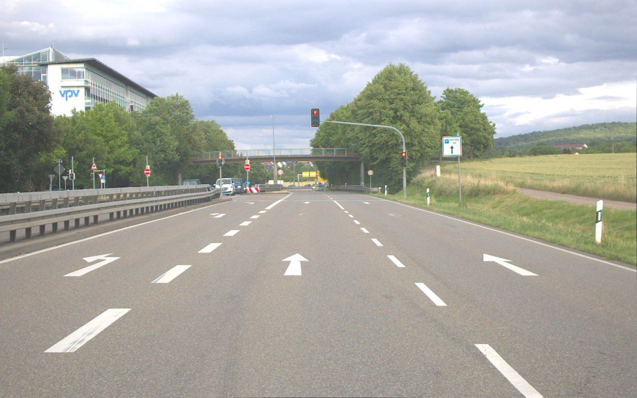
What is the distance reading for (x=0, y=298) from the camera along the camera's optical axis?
552 inches

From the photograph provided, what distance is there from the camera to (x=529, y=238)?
2777 centimetres

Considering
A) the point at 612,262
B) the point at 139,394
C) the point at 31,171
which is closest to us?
the point at 139,394

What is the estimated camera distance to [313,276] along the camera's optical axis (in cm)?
1721

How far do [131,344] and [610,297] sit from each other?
22.1ft

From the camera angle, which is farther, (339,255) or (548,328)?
(339,255)

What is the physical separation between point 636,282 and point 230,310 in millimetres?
6621

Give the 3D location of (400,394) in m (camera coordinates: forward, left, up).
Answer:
(7.87, -0.58, -1.38)

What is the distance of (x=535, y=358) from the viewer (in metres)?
9.53

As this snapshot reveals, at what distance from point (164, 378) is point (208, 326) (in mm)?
2997

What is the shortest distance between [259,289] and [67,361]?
5822 mm

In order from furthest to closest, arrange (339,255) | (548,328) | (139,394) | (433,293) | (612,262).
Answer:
(339,255) > (612,262) > (433,293) > (548,328) > (139,394)

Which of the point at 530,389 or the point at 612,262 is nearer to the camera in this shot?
the point at 530,389

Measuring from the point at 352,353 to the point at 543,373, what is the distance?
5.76 ft

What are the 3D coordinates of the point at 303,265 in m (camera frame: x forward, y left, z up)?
(18.82, 0.22, -1.17)

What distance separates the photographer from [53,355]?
9462 mm

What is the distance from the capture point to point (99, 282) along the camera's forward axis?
52.7 ft

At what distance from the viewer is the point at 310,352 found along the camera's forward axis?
9.70 m

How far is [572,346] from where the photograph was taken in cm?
1018

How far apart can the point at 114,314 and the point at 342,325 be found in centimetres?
261

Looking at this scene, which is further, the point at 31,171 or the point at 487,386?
the point at 31,171

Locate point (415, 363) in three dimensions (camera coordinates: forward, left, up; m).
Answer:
(9.15, -0.80, -1.35)

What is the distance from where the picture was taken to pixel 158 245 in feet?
80.8
